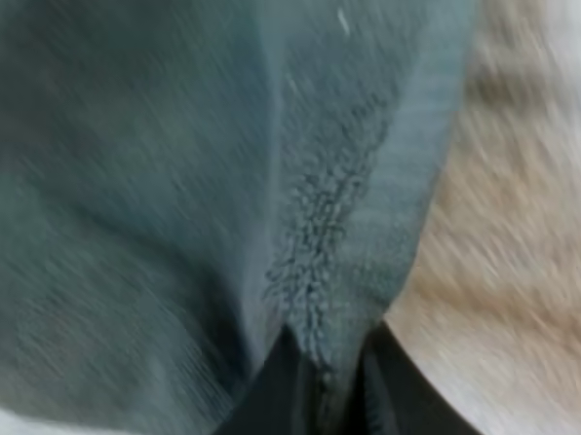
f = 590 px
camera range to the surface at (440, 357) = 226 millimetres.
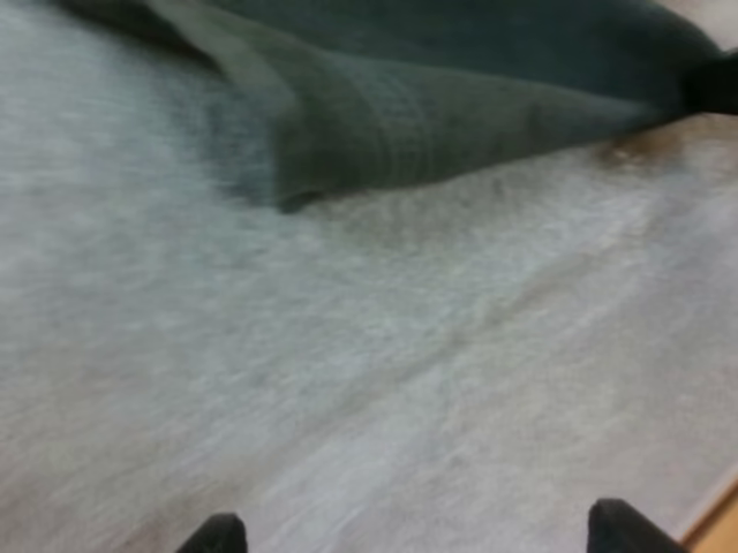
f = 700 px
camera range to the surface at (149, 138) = 248 millimetres.
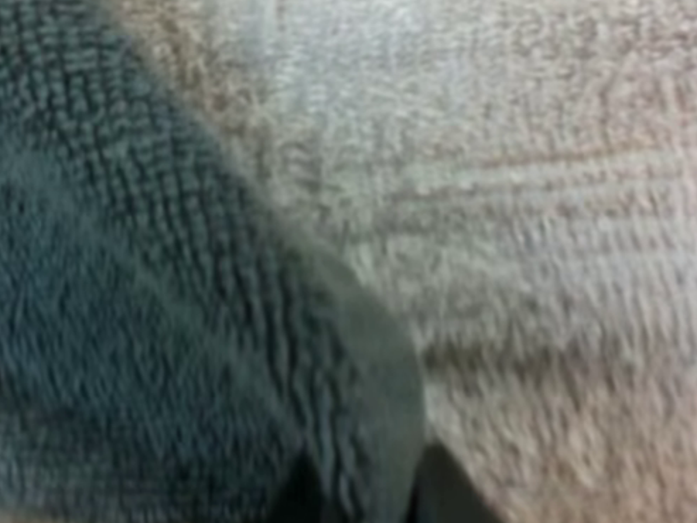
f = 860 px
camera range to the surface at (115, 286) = 130 millimetres.
